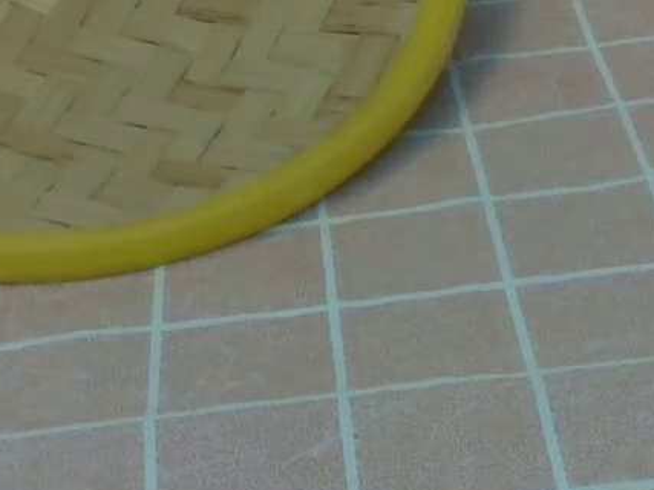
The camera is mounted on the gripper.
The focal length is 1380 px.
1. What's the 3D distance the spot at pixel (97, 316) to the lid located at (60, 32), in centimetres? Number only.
13.1
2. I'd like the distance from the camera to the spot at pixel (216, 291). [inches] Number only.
15.0
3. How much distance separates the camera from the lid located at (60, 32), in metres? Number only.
0.472
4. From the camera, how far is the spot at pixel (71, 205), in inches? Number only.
16.2
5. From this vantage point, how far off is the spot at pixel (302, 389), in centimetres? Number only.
34.6
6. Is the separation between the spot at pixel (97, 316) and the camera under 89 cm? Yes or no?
Yes.
